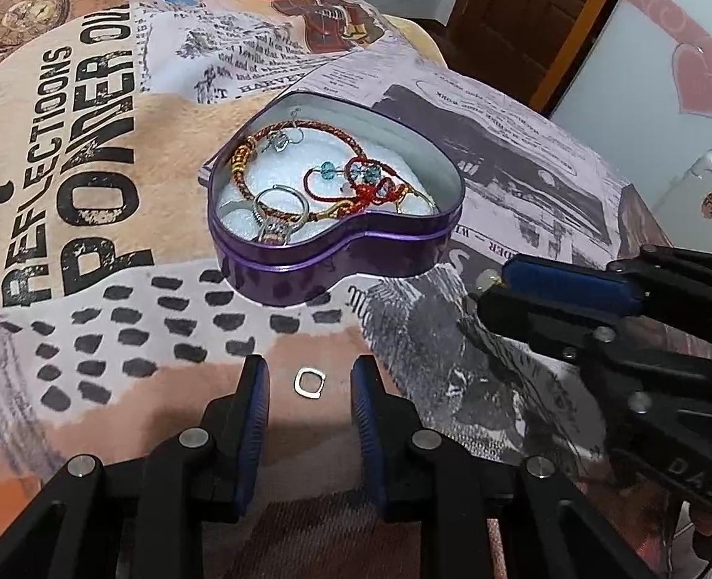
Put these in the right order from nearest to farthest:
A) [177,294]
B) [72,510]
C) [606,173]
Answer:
[72,510] → [177,294] → [606,173]

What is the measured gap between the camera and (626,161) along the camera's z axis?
88.1cm

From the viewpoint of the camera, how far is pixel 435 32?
1807 millimetres

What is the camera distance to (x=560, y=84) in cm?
92.9

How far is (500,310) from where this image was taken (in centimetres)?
12.2

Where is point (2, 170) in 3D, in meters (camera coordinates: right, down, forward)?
(-0.188, -0.063, 0.129)

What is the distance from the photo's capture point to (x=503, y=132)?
0.235m

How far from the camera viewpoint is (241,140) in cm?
15.0

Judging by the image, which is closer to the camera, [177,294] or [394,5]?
[177,294]

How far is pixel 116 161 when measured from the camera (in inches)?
5.74

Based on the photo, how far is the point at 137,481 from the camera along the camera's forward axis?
6.5 centimetres

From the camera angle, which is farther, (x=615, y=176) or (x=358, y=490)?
(x=615, y=176)

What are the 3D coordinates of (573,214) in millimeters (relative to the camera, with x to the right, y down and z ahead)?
(132, -43, 198)

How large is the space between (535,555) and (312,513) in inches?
2.69

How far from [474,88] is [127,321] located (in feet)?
0.958

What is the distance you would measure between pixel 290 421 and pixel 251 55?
244 mm

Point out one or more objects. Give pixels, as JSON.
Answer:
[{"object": "small silver ring", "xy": [309, 379]}]

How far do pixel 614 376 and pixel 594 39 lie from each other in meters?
1.212
